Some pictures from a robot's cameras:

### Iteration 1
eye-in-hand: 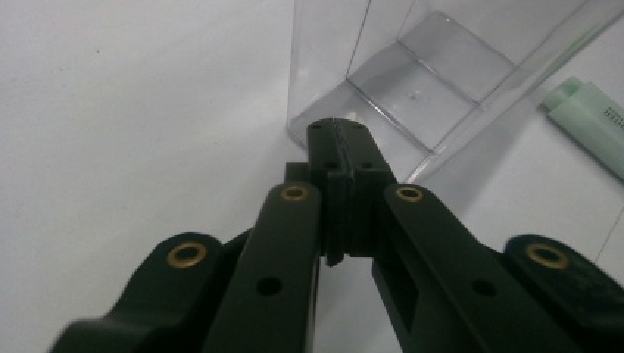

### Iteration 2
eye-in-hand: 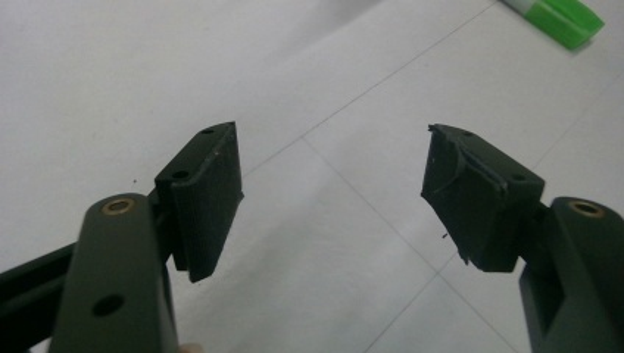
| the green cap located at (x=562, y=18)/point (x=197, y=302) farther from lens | the green cap located at (x=562, y=18) |
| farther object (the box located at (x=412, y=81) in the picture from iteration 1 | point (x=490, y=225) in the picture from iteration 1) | the box located at (x=412, y=81) in the picture from iteration 1 |
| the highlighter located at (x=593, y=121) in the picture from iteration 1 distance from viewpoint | 0.14m |
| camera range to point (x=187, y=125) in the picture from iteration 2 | 0.17m |
